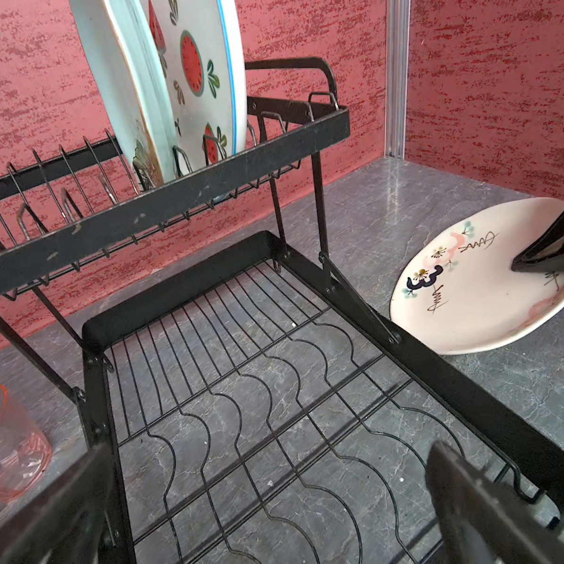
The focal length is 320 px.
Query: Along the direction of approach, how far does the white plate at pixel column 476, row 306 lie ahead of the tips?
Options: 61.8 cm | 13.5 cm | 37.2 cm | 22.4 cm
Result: 22.4 cm
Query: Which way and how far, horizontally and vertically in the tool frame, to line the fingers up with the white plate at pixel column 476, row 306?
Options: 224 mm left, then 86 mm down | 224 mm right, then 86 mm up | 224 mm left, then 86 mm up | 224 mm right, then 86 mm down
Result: 224 mm right, then 86 mm down
